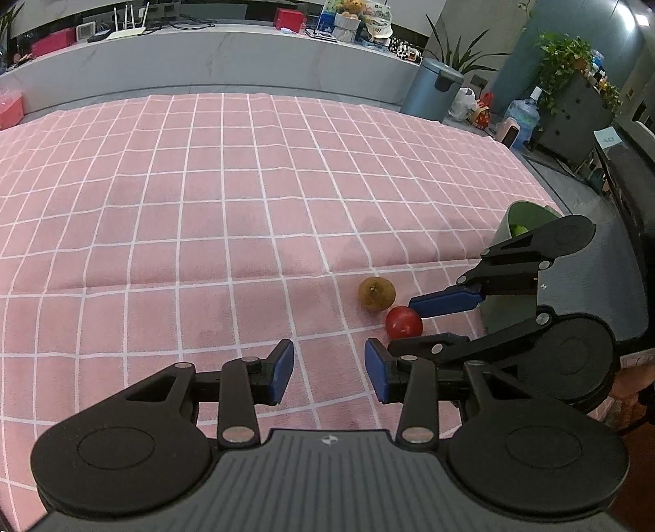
The red fruit at pixel x=403, y=323 lies at a distance from the green bowl at pixel x=532, y=211 of about 20.1 cm.
The nearer to the camera, of the brown fruit at pixel x=377, y=294 and the pink cloth at pixel x=246, y=205, is the brown fruit.
Measured across, the brown fruit at pixel x=377, y=294 comes to 2.9 cm.
